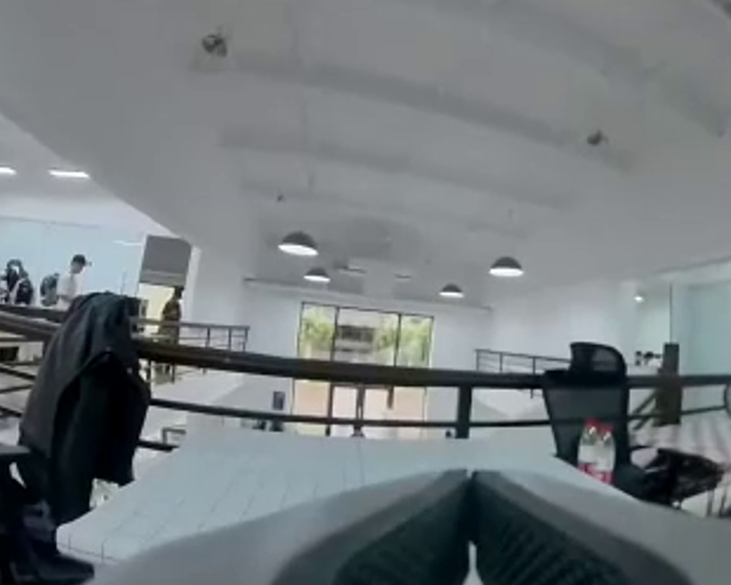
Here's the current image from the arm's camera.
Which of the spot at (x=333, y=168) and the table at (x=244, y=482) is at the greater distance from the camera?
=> the spot at (x=333, y=168)
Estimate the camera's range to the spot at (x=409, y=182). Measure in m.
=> 4.71 m
